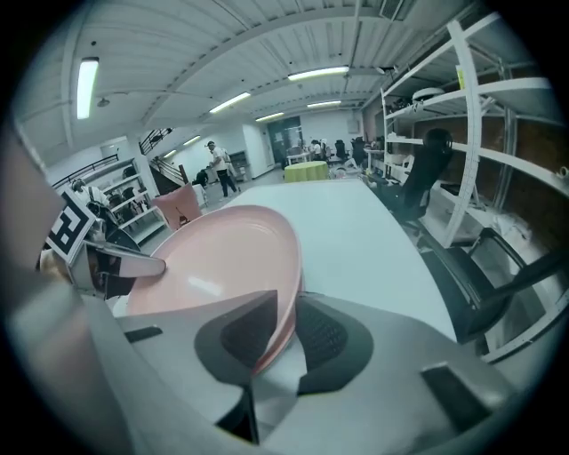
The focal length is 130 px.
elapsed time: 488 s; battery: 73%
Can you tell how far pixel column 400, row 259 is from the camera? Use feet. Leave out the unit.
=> 0.6
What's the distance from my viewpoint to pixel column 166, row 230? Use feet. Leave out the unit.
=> 8.5
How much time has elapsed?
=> The elapsed time is 488 s.
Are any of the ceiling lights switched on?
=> Yes, several long ceiling lights are glowing.
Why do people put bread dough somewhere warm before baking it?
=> Warmth helps the yeast work faster, so the dough rises.
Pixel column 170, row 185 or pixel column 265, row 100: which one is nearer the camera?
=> pixel column 265, row 100
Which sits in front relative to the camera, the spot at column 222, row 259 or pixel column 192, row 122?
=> spot at column 222, row 259
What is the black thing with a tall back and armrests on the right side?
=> An office chair.
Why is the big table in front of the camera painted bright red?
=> It's not red; it's white.
